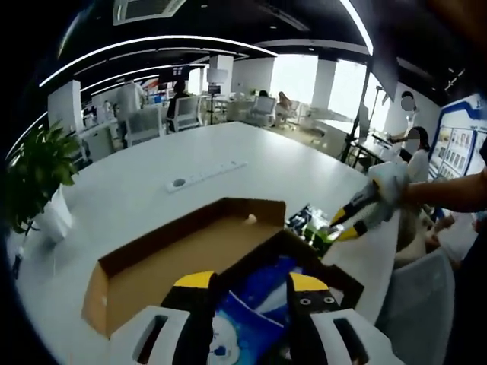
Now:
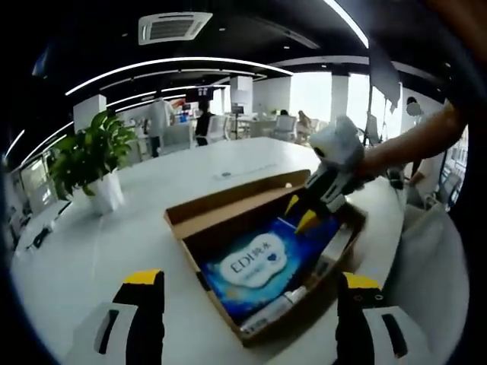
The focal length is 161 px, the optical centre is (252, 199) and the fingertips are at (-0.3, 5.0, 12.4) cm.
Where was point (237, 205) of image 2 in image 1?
[185, 250]
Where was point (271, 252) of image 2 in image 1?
[218, 344]
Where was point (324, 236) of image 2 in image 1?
[290, 315]
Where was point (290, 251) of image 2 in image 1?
[244, 339]
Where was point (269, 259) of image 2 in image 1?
[216, 353]
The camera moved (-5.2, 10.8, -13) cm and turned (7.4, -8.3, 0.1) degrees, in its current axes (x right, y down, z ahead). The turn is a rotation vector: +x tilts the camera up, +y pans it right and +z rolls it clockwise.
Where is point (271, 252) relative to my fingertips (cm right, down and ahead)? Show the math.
Match in image 1: (218, 344)
Lens distortion: too large to triangulate
Depth ≈ 24.6 cm
Right of the camera ≈ 3.1 cm
Down from the camera ≈ 8.4 cm
From the fingertips = (right, down, depth) − fingertips = (3.1, 8.4, 24.6) − (-0.3, 5.0, 12.4) = (3.4, 3.4, 12.2) cm
Between the fingers? no
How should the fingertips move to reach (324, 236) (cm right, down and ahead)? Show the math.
Match in image 1: (290, 315)
Lens distortion: too large to triangulate
Depth ≈ 26.5 cm
Right of the camera ≈ 13.1 cm
Down from the camera ≈ 6.7 cm
From the fingertips = (right, down, depth) − fingertips = (13.1, 6.7, 26.5) − (-0.3, 5.0, 12.4) = (13.4, 1.7, 14.1) cm
Between the fingers? no
